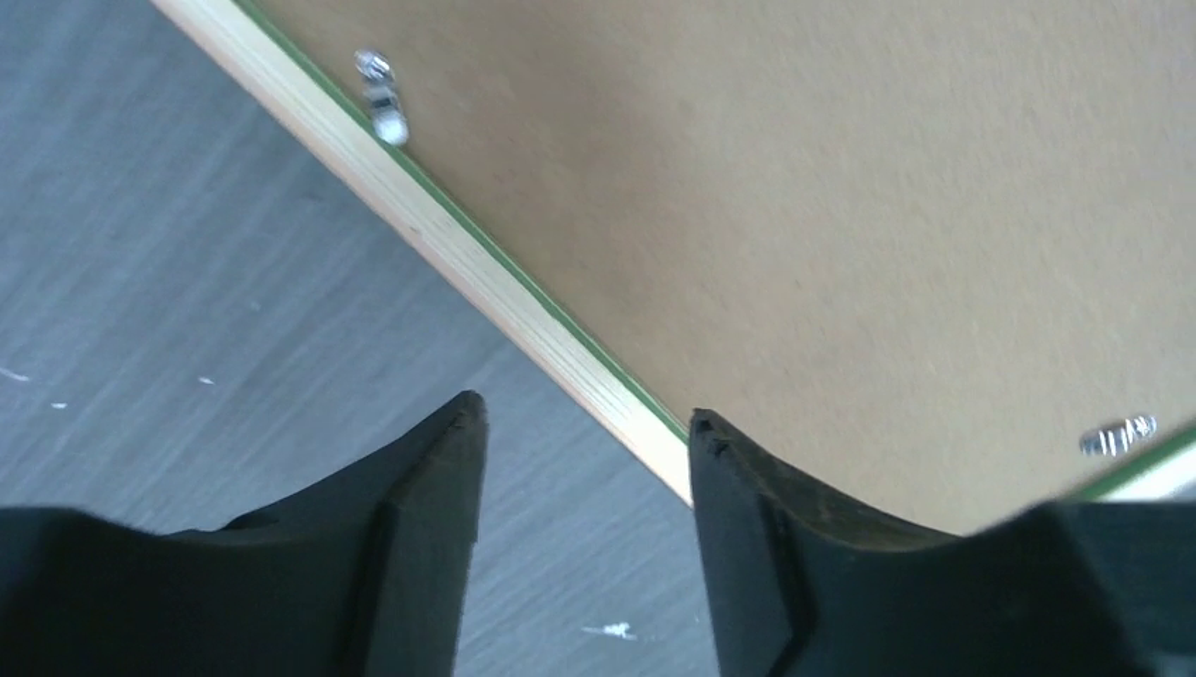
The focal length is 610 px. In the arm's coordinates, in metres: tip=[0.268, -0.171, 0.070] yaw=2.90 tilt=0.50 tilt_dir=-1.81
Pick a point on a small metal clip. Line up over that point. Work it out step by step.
Small metal clip: at (388, 116)
Spot straight below the gripper: (587, 335)
Error right in the picture: about -0.058 m
Error up in the picture: about 0.068 m
Picture right, in the arm's axes = (cos(yaw), sin(yaw)) = (cos(2.90), sin(2.90)) = (-0.971, 0.239)
Picture up, in the arm's axes = (-sin(yaw), cos(yaw)) = (-0.239, -0.971)
Move = error right * picture right + error up * picture up = -0.058 * (-0.971, 0.239) + 0.068 * (-0.239, -0.971) = (0.040, -0.080) m
New position = tip + move = (0.268, -0.171) + (0.040, -0.080) = (0.308, -0.251) m
Distance to move = sqrt(0.040^2 + (-0.080)^2) = 0.089 m
Lined up to begin with (within 0.02 m)? 0.089 >= 0.02, so no
